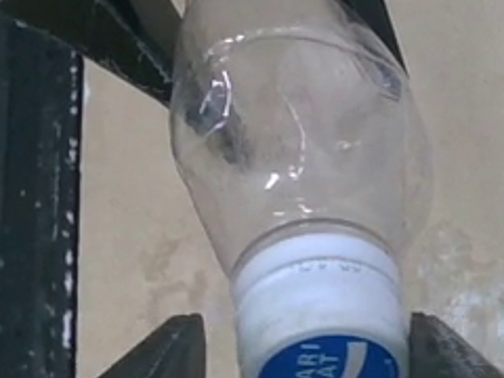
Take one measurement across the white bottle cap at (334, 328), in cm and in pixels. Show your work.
True size ≈ 2.9 cm
Opposite edges: (239, 338), (406, 322)
Size in pixels = √((406 - 239)² + (338 - 322)²) = 168 px
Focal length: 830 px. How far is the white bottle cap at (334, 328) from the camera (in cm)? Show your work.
Distance from the camera = focal length × true size / size in pixels = 830 × 2.9 / 168 = 14.3 cm
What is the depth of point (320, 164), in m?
0.157
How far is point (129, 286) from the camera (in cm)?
40.4
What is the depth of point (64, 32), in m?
0.176
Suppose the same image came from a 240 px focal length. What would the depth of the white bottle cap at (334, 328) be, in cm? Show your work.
Distance from the camera = focal length × true size / size in pixels = 240 × 2.9 / 168 = 4.1 cm
